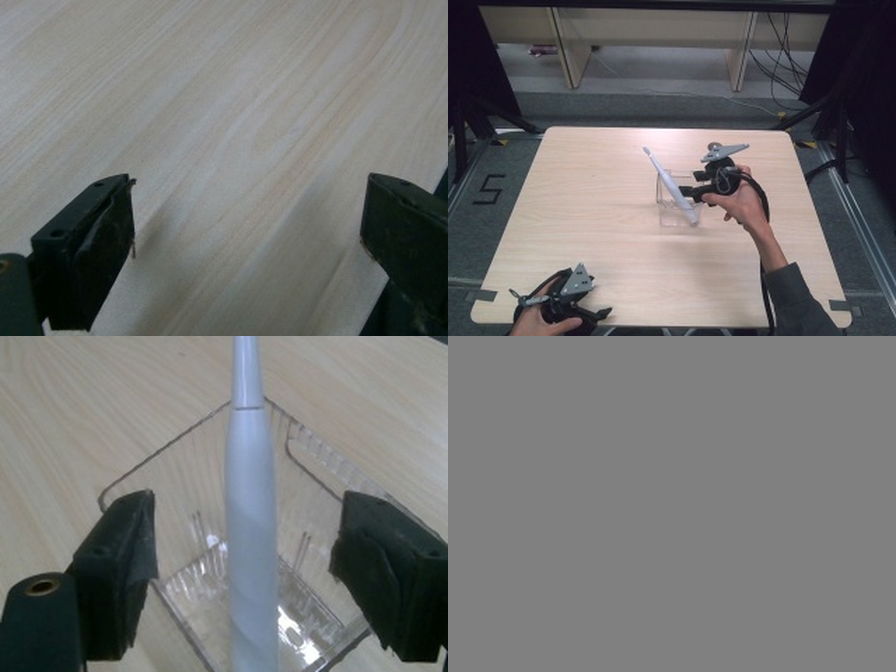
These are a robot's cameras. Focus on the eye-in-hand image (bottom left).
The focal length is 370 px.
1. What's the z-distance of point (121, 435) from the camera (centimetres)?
32.6 cm
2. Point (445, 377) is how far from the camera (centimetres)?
35.2 cm
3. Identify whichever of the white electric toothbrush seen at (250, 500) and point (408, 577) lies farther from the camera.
the white electric toothbrush seen at (250, 500)
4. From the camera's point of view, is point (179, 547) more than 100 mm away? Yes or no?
yes
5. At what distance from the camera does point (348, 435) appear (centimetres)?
31.6 cm
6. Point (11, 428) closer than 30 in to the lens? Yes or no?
yes
